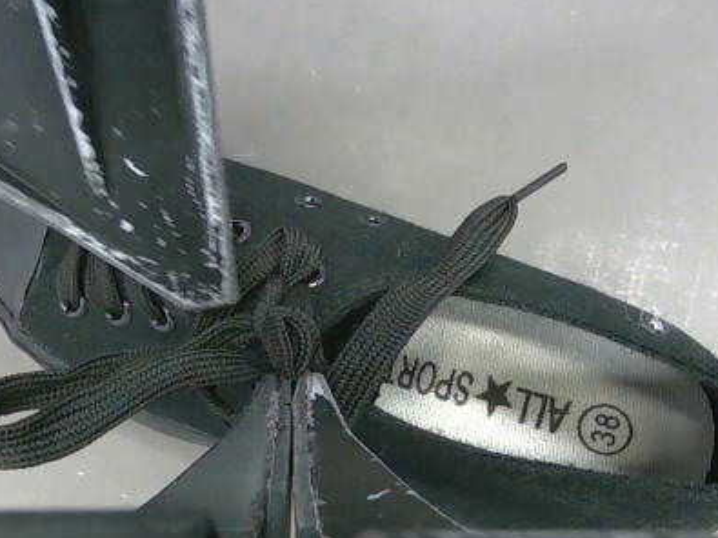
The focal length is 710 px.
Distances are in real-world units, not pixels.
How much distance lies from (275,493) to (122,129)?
74 millimetres

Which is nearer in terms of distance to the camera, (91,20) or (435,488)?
(91,20)

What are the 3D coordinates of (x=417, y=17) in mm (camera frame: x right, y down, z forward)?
(20, -90, 261)

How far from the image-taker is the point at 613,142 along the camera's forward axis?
0.230m

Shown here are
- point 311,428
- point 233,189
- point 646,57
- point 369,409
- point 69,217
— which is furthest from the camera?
point 646,57

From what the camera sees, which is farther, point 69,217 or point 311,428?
point 69,217

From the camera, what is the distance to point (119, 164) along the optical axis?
0.129m

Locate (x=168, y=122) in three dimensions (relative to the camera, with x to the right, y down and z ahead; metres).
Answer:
(-0.034, -0.026, 0.125)

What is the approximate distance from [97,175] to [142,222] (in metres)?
0.013

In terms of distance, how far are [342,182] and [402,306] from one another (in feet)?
0.327

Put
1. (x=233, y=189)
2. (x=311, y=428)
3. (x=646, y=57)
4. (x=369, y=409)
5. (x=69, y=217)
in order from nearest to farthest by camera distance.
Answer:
(x=311, y=428)
(x=69, y=217)
(x=369, y=409)
(x=233, y=189)
(x=646, y=57)

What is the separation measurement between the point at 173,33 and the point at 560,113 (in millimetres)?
156

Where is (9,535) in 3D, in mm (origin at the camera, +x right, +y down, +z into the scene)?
(-17, 13, 32)

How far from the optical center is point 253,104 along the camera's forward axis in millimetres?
265

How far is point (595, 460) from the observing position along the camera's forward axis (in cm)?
18.2

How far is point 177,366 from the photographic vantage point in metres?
0.154

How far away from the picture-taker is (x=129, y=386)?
0.149m

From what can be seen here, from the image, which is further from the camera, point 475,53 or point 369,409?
point 475,53

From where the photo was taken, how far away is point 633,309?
162mm

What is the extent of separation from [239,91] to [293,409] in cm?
17.8

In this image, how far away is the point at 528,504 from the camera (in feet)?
0.479

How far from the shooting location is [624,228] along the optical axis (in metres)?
0.221

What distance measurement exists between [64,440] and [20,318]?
0.090 metres
